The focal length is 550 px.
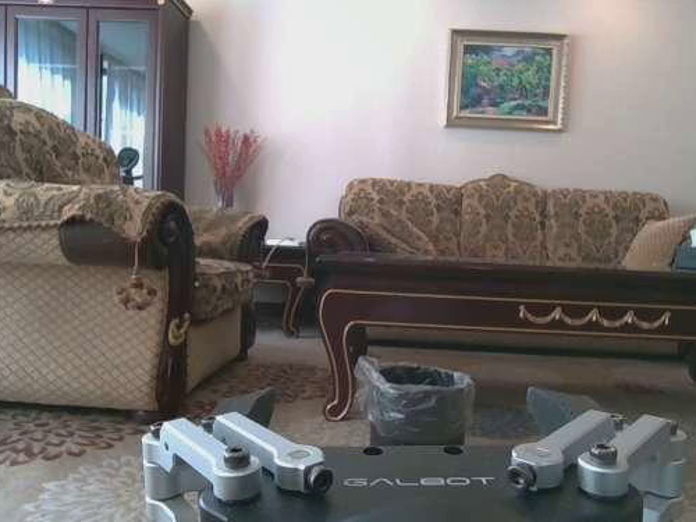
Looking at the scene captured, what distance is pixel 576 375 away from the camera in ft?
7.870

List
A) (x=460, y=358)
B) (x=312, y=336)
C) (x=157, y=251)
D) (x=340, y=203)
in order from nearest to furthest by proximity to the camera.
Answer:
(x=157, y=251), (x=460, y=358), (x=312, y=336), (x=340, y=203)

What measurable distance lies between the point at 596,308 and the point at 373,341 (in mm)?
1479

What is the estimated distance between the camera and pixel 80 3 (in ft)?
11.218

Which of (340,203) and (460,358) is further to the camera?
(340,203)

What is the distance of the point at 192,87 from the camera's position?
3.806 metres

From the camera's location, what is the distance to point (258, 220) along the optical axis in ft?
7.712

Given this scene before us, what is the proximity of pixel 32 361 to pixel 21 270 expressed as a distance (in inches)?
10.04

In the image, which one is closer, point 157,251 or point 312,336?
point 157,251

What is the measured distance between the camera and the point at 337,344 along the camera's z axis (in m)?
1.663

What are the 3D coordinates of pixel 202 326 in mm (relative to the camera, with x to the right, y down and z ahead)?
(-485, 220, 1850)

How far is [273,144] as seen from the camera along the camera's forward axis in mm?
3775

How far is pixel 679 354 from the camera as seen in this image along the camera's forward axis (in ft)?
8.975

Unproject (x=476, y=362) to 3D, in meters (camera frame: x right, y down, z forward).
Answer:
(0.617, 0.488, 2.592)

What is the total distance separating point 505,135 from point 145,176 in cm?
233.8

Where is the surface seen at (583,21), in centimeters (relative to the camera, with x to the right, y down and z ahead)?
(156.0, -158.4, 357.1)

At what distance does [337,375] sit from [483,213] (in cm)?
203.1

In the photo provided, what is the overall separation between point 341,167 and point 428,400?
9.160 feet

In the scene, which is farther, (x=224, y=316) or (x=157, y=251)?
(x=224, y=316)

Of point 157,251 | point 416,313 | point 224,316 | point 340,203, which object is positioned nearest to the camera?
point 157,251

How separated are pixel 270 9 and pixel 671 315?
3.219 m

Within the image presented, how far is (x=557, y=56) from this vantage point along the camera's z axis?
3.578 metres

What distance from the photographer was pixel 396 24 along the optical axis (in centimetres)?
367.9
